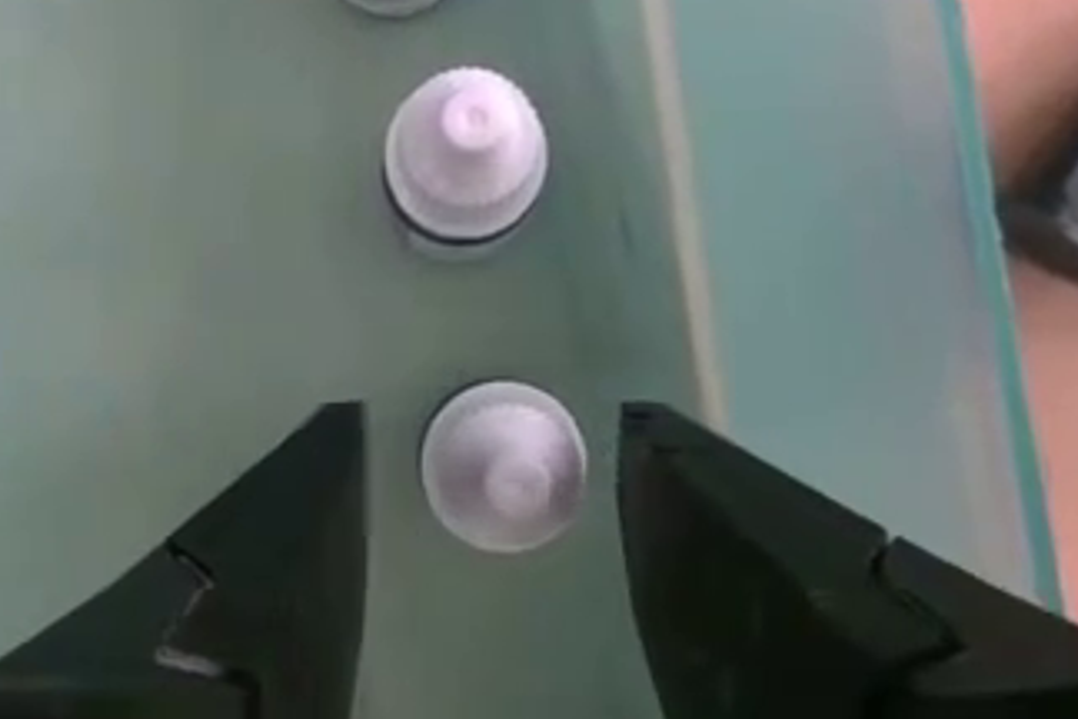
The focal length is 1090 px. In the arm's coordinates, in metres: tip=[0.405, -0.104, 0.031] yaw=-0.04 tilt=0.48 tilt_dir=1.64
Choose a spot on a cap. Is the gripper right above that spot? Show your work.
Cap: at (500, 437)
Going straight down, the gripper lands at: (513, 458)
Error right in the picture ≈ -0.001 m
Error up in the picture ≈ 0.003 m
Picture right, in the arm's axes = (cos(yaw), sin(yaw)) = (cos(-0.04), sin(-0.04)) = (0.999, -0.040)
Picture up, in the arm's axes = (-sin(yaw), cos(yaw)) = (0.040, 0.999)
Move = error right × picture right + error up × picture up = -0.001 × (0.999, -0.040) + 0.003 × (0.040, 0.999) = (-0.001, 0.003) m
New position = tip + move = (0.405, -0.104) + (-0.001, 0.003) = (0.404, -0.101) m
Distance to move = √((-0.001)² + 0.003²) = 0.003 m
Lined up (within 0.02 m)? 0.003 < 0.02, so yes
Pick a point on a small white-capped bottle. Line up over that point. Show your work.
Small white-capped bottle: at (464, 131)
Going straight down, the gripper lands at: (513, 458)
Error right in the picture ≈ -0.005 m
Error up in the picture ≈ 0.033 m
Picture right, in the arm's axes = (cos(yaw), sin(yaw)) = (cos(-0.04), sin(-0.04)) = (0.999, -0.040)
Picture up, in the arm's axes = (-sin(yaw), cos(yaw)) = (0.040, 0.999)
Move = error right × picture right + error up × picture up = -0.005 × (0.999, -0.040) + 0.033 × (0.040, 0.999) = (-0.004, 0.033) m
New position = tip + move = (0.405, -0.104) + (-0.004, 0.033) = (0.401, -0.071) m
Distance to move = √((-0.004)² + 0.033²) = 0.033 m
Already lined up (within 0.02 m)? 0.033 ≥ 0.02, so no
